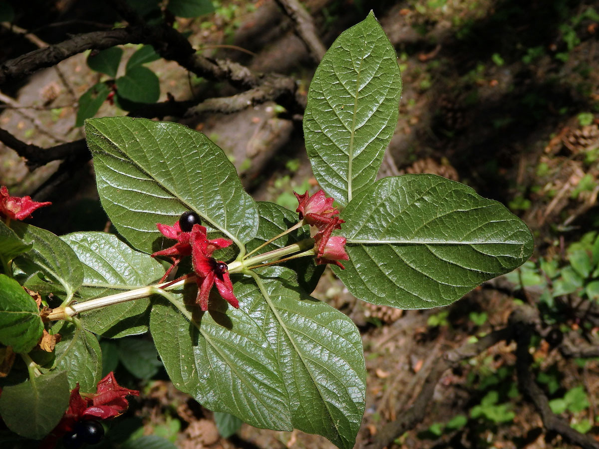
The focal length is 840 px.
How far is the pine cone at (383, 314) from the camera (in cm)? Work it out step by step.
Edges: (363, 306), (402, 314)
Actual size ≈ 5.1 cm
Size in pixels = √((402 - 363)² + (314 - 306)²) = 40 px
Depth = focal length · actual size / size in pixels = 840 · 5.1 / 40 = 107.1 cm
